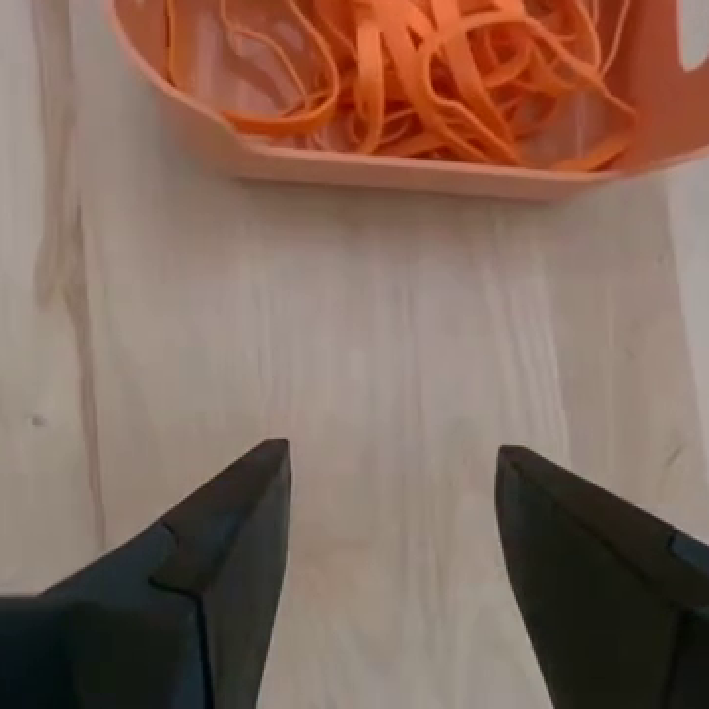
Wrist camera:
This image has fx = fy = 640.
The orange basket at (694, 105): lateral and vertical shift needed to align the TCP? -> It needs 8.4 centimetres to the right and 5.9 centimetres up.
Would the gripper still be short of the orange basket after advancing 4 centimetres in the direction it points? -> Yes
